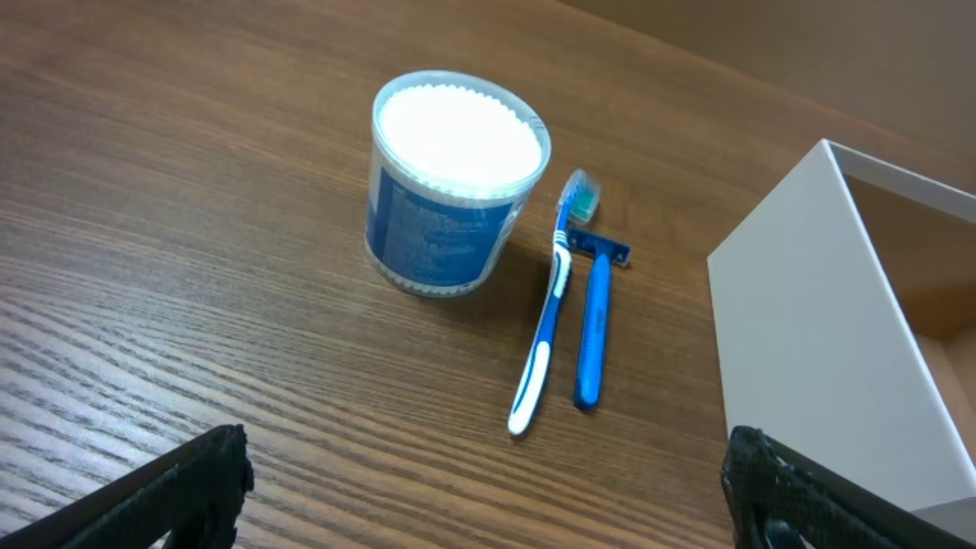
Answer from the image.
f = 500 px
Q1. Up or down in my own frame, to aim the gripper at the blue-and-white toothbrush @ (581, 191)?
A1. Down

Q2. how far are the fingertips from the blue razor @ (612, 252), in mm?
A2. 230 millimetres

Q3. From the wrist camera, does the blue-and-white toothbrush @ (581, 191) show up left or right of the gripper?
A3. Right

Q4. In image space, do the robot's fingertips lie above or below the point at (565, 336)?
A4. Below

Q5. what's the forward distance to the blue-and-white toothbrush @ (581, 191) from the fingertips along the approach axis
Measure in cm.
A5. 25.4 centimetres

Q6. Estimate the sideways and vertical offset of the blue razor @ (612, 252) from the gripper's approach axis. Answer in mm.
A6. Right 76 millimetres / down 50 millimetres

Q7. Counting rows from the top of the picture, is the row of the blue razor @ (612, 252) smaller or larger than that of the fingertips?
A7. Smaller

